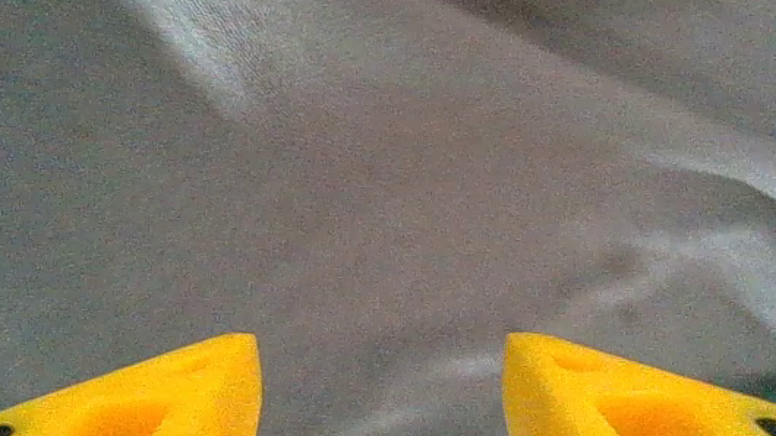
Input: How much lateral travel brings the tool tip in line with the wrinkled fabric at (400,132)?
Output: Right: 6 millimetres
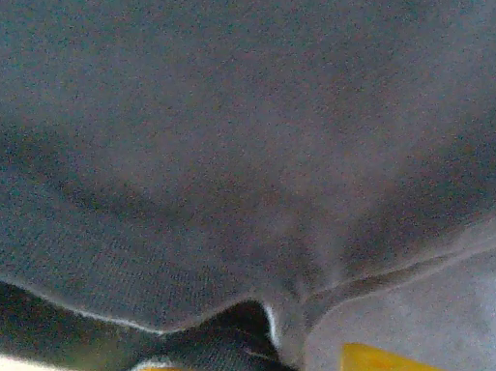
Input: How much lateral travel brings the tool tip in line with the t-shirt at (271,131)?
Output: Left: 4 millimetres
